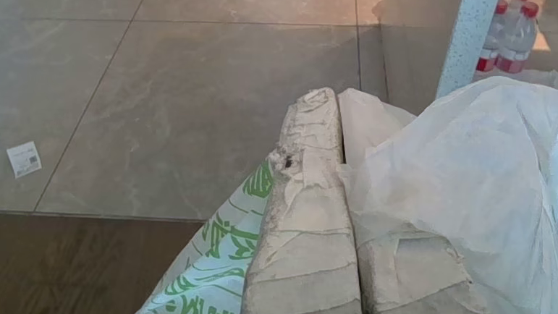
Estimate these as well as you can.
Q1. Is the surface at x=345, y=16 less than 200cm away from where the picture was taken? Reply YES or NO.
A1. YES.

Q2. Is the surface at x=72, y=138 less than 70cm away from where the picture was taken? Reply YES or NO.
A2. NO.

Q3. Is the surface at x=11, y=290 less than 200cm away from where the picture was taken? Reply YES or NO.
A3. YES.

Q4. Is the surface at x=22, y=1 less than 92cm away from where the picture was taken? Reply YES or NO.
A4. NO.

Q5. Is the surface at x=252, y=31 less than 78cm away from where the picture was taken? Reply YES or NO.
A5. NO.

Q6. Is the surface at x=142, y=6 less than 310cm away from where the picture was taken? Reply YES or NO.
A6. YES.

